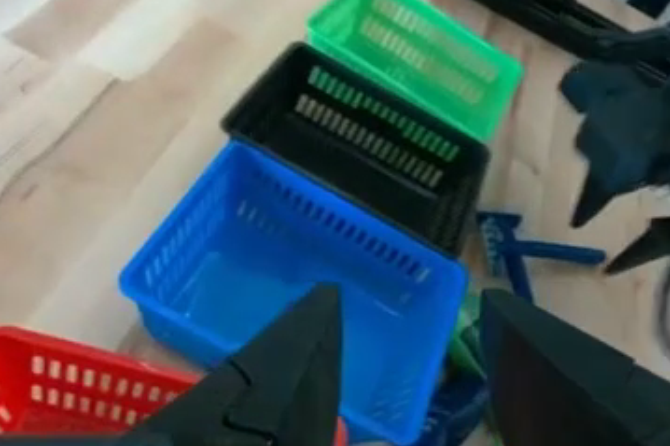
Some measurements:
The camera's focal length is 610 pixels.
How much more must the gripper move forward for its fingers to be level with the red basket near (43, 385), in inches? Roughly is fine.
5 inches
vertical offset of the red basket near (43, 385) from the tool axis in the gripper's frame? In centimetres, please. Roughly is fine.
Down: 10 centimetres
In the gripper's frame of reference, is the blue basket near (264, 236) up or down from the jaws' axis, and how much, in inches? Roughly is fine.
Down: 3 inches
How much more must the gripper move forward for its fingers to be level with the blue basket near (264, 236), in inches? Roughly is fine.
9 inches
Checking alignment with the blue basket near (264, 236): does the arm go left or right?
Left
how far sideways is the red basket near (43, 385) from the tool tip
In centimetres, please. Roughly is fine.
Left: 14 centimetres
